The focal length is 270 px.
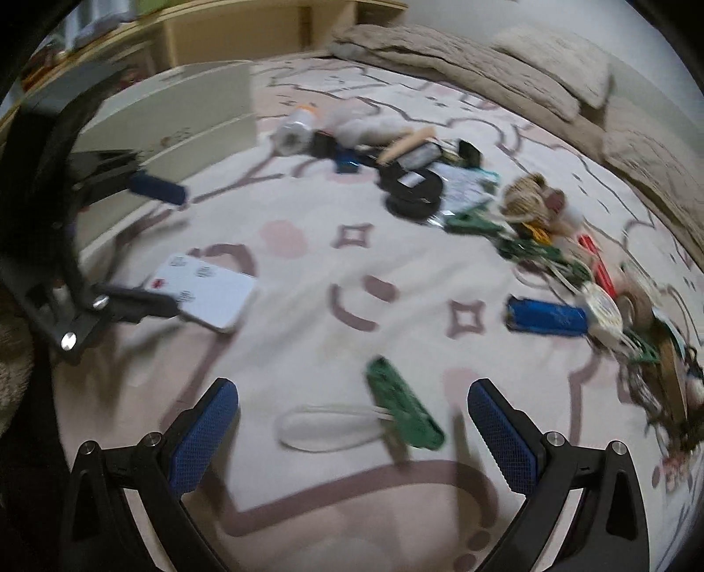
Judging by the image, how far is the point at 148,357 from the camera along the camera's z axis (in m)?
0.127

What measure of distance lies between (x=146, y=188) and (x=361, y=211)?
17.3cm

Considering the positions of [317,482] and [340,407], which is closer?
[317,482]

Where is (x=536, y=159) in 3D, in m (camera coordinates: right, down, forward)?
(0.284, -0.226, 0.312)

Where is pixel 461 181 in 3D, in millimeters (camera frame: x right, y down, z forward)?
(99, -112, 220)

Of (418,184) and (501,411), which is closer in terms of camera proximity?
(501,411)

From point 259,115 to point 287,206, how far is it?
29.6cm

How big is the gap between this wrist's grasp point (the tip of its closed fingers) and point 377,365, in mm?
12

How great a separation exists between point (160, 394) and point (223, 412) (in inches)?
2.37

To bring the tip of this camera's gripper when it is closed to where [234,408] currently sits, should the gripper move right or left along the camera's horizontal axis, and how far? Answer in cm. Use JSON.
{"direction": "left", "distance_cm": 5.3}

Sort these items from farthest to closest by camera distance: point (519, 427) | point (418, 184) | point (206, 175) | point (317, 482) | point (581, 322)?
1. point (206, 175)
2. point (418, 184)
3. point (581, 322)
4. point (317, 482)
5. point (519, 427)

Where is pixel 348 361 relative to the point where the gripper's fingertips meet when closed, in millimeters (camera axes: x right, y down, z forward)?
(-4, -7, 8)

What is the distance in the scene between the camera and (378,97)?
1.381ft

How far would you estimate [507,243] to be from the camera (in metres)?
0.185

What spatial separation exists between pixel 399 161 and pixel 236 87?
20.6 cm

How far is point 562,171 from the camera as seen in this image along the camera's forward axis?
0.306m

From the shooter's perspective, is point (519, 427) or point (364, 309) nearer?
point (519, 427)

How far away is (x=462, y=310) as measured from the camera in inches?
6.22

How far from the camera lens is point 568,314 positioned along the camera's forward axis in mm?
152

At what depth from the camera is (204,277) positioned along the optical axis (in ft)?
0.519

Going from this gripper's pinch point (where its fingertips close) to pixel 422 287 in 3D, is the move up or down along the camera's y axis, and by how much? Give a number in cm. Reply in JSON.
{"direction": "up", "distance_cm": 4.6}

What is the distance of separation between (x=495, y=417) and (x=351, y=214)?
0.569 feet

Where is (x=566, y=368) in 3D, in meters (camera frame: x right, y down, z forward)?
(0.141, 0.043, 0.137)

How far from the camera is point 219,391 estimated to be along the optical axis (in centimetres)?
9.3

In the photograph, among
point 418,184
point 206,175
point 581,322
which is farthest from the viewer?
point 206,175

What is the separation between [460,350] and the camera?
0.469ft

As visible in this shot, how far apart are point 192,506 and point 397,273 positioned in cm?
18.0
